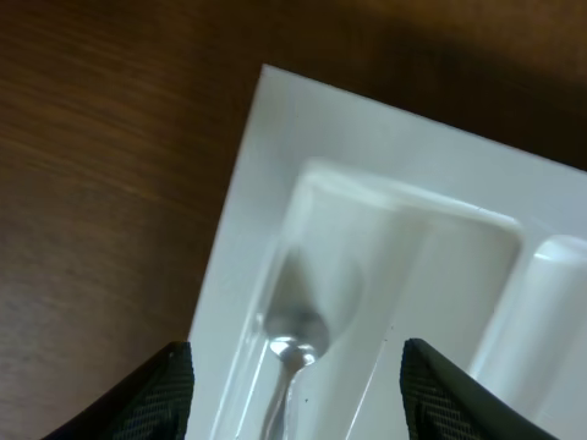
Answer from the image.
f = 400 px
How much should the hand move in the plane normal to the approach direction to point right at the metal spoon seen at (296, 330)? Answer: It's 1 mm left and 48 mm down.
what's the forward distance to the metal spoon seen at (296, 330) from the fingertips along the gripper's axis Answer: 65 mm more.
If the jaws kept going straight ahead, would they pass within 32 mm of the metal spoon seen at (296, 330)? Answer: No
